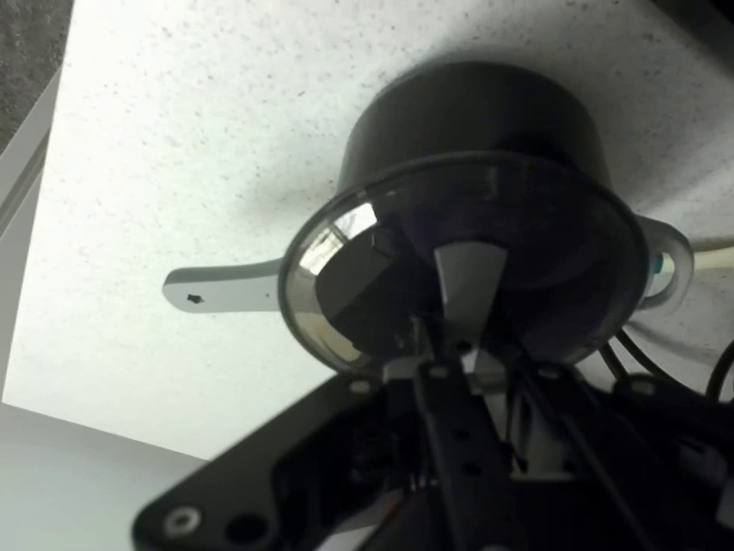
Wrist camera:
Q: The spot at <134, 370> — depth, in centimeters? Reply in plain English.
A: The photo places the spot at <134, 370> at a depth of 49.7cm.
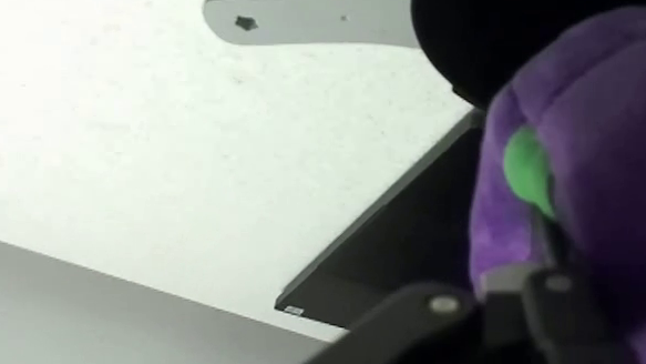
Q: The grey long handle at pixel <318, 10> — depth, in centimeters? Reply in plain English.
A: The photo places the grey long handle at pixel <318, 10> at a depth of 25.8cm.
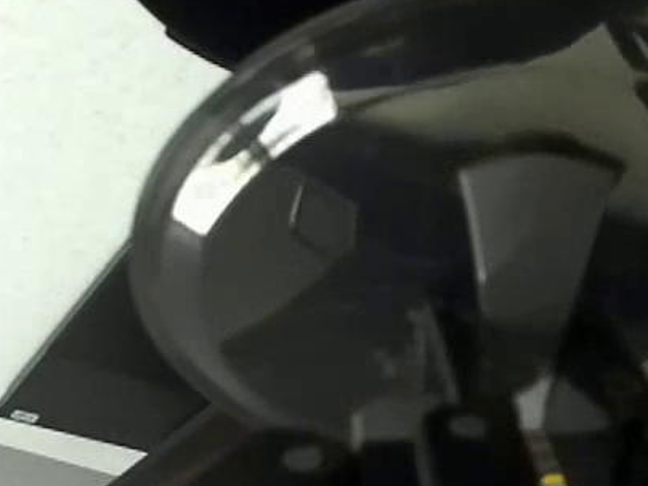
Q: The lid at pixel <523, 199> — depth, in centimeters? Reply in plain English.
A: The photo places the lid at pixel <523, 199> at a depth of 14.8cm.
